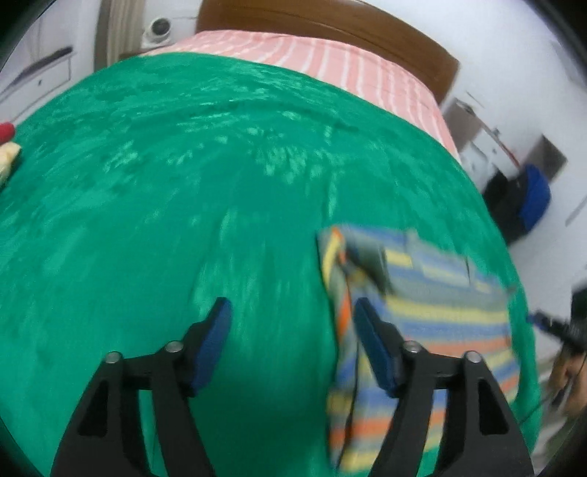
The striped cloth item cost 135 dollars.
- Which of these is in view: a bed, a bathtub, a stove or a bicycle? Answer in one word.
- Bed
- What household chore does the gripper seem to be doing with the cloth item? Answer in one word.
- Folding
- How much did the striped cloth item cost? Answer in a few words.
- 135 dollars
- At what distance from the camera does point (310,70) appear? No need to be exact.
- 801 mm
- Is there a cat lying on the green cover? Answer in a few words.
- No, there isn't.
